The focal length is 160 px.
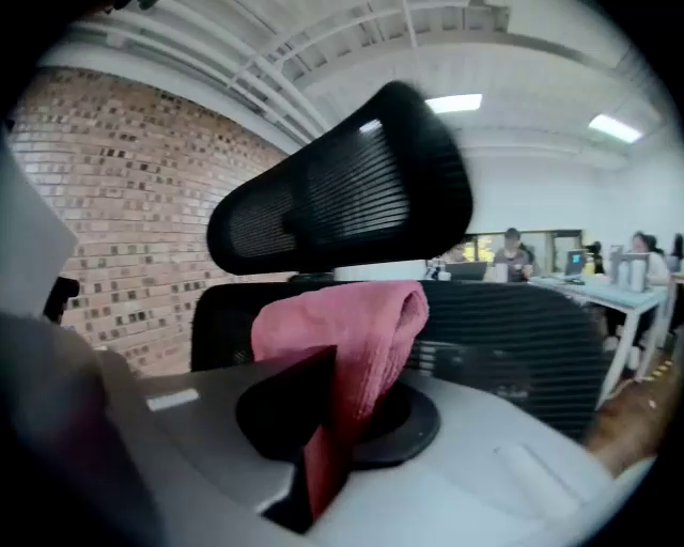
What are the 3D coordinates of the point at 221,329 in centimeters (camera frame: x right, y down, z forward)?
(-20.7, 10.3, 22.5)

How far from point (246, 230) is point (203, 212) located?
105.9 centimetres

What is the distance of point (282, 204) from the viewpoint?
0.195 metres

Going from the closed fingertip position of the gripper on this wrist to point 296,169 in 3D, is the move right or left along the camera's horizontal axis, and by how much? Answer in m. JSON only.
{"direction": "left", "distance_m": 0.053}

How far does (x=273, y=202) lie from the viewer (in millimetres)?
201

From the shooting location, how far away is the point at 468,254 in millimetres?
2208

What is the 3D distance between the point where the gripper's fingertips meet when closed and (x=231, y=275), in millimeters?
1245

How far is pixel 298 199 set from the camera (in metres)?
0.182

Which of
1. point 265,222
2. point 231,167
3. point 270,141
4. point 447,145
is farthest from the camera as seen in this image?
point 270,141

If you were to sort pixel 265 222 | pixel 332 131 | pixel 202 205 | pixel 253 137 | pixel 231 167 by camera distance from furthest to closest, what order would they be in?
pixel 253 137 → pixel 231 167 → pixel 202 205 → pixel 265 222 → pixel 332 131

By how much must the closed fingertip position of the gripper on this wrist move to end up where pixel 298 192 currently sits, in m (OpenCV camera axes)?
(-0.048, -0.146, 0.075)

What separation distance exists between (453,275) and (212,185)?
6.394 feet

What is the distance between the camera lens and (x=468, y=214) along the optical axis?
0.242 ft

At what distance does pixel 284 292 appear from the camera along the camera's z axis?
18.1 cm

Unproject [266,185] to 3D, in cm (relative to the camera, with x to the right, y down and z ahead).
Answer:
(-11.2, -12.1, 20.5)

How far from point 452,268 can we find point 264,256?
1349 millimetres

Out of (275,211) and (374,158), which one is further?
(275,211)

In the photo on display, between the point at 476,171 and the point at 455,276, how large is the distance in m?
2.016

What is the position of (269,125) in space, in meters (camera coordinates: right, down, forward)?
(-0.788, -1.529, 1.284)

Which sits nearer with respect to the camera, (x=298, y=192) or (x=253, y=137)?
(x=298, y=192)

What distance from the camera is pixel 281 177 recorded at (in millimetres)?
194

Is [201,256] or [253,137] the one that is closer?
[201,256]

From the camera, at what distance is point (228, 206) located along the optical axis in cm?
22.3

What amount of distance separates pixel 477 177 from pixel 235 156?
3061 mm

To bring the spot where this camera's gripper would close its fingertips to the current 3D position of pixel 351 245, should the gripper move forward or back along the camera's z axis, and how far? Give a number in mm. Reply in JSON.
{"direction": "forward", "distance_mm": 44}

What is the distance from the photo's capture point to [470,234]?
212.9 cm

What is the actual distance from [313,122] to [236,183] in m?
1.105
